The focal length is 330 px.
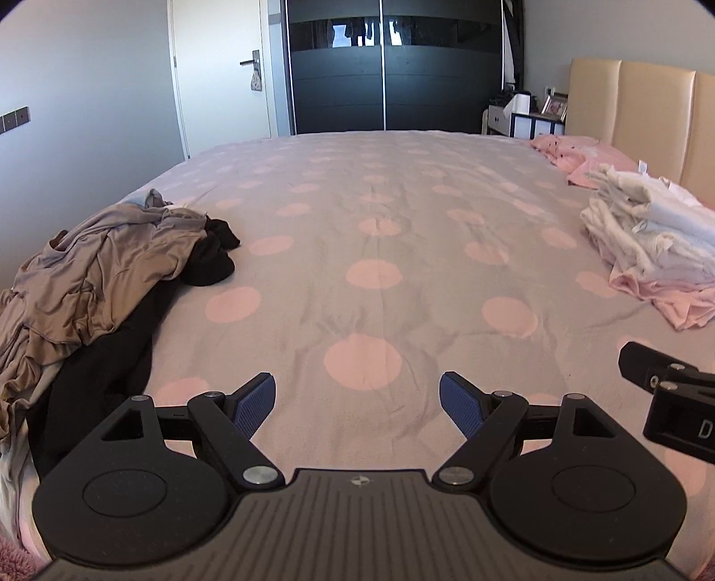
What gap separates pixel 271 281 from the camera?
0.430 m

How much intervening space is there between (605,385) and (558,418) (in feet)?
0.903

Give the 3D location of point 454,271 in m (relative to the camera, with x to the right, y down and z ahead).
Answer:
(0.129, -0.036, 0.437)

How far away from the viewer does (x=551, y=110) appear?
1.497 m

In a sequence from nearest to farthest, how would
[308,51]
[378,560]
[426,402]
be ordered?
[378,560], [426,402], [308,51]

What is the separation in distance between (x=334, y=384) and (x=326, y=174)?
68.8cm

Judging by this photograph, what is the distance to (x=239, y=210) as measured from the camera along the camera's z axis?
25.98 inches

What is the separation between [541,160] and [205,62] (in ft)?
8.046

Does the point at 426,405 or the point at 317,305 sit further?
the point at 317,305

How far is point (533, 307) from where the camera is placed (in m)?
0.370

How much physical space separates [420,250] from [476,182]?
0.424 m

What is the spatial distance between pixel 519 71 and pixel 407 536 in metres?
2.817

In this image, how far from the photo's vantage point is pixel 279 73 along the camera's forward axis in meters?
2.010

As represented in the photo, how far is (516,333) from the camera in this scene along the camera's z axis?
13.18 inches

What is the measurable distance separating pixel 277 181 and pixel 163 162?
6.395ft

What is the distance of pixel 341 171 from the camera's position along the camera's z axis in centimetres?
86.3

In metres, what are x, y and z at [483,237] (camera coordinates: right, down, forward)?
(0.207, -0.102, 0.522)

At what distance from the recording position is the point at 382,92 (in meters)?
2.114

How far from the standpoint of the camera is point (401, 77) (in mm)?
2036

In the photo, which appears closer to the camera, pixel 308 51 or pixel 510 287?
pixel 510 287

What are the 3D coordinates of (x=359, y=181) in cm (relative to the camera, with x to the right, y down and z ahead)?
(0.2, -28.5, 78.1)

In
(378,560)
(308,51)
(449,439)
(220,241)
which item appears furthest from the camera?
(308,51)

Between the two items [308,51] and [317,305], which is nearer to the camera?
[317,305]
